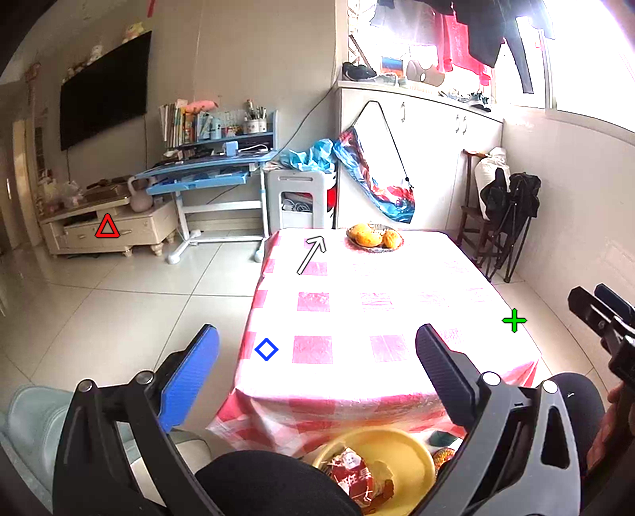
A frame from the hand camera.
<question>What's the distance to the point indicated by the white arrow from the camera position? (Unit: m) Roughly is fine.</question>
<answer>0.63</answer>
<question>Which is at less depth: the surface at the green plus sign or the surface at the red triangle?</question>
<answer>surface at the green plus sign</answer>
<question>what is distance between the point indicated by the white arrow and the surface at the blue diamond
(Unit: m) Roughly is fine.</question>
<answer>0.37</answer>
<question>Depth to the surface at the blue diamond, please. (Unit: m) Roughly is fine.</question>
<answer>0.32</answer>
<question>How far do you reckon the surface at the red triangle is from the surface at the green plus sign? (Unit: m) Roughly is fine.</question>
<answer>2.05</answer>
